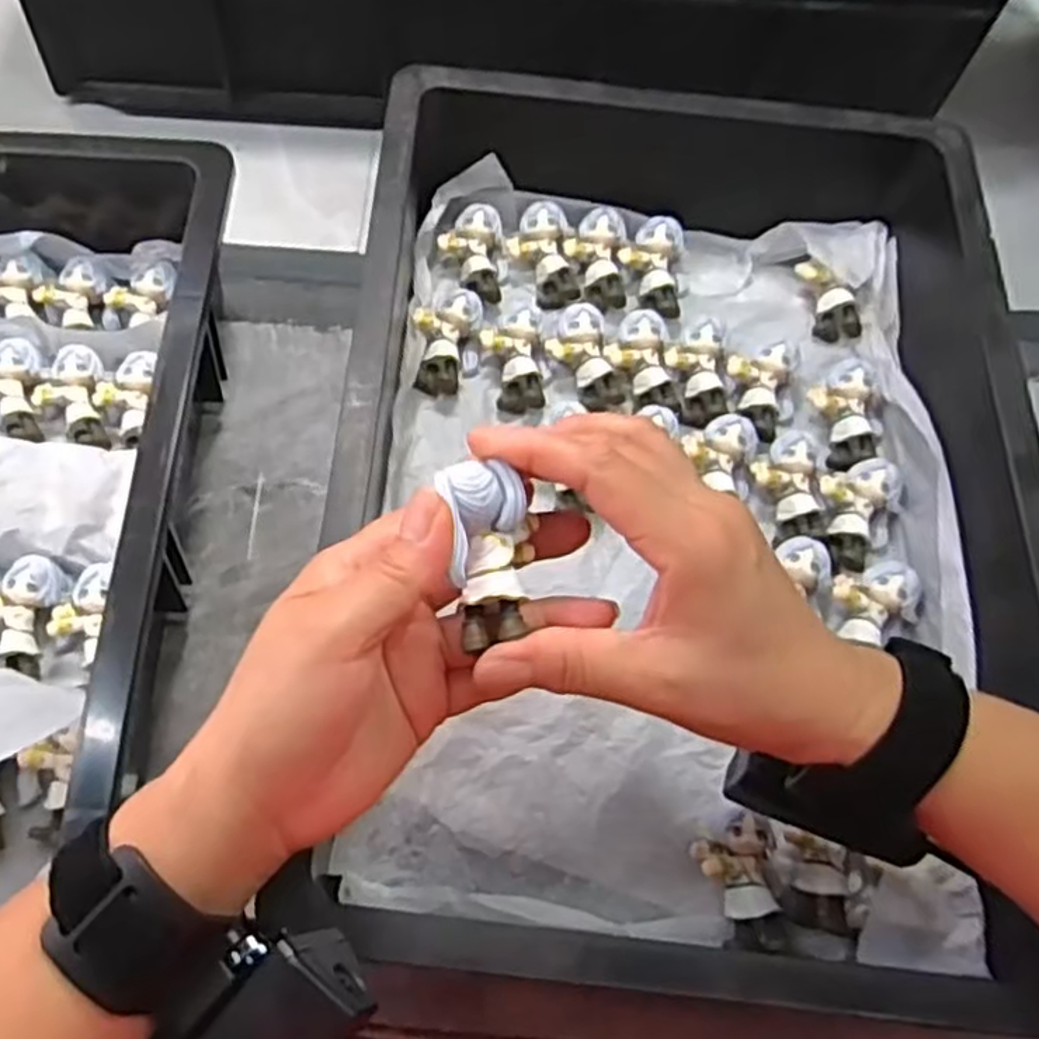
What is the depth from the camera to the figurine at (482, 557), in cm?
29.1
